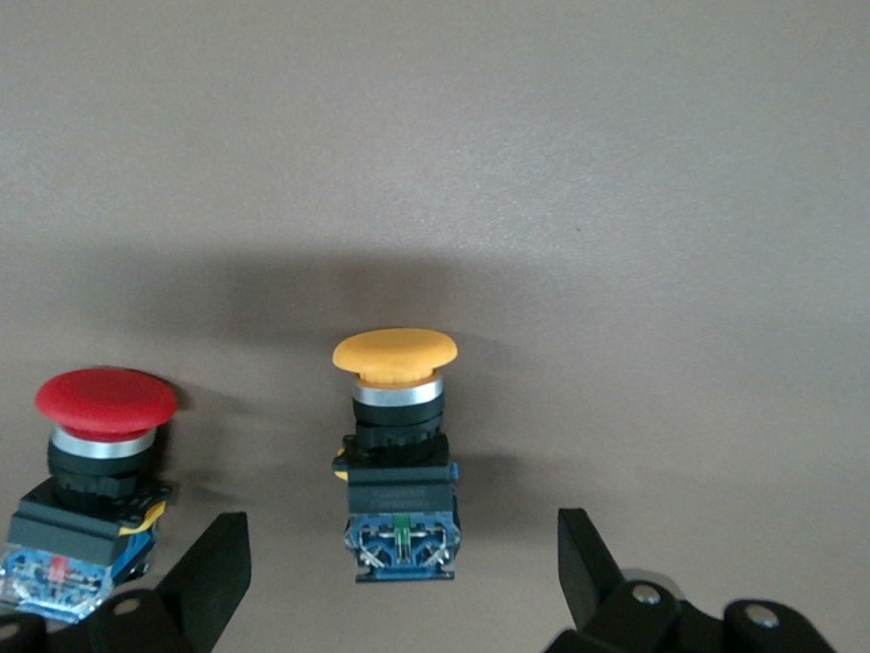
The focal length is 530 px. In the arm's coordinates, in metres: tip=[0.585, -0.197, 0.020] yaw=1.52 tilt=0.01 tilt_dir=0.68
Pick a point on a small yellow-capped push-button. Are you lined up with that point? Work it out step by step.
Small yellow-capped push-button: pixel (396, 456)
Going straight down, the gripper lands at: (403, 514)
Gap right in the image ≈ -0.003 m
Gap up in the image ≈ 0.019 m
Image right, in the arm's axes = (cos(yaw), sin(yaw)) = (cos(1.52), sin(1.52)) = (0.051, 0.999)
Image up, in the arm's axes = (-sin(yaw), cos(yaw)) = (-0.999, 0.051)
Move = gap right × image right + gap up × image up = -0.003 × (0.051, 0.999) + 0.019 × (-0.999, 0.051) = (-0.019, -0.002) m
Goal = tip + move = (0.585, -0.197) + (-0.019, -0.002) = (0.566, -0.199) m
Length of the move = √((-0.019)² + (-0.002)²) = 0.019 m
Lined up (within 0.02 m)? 0.019 < 0.02, so yes
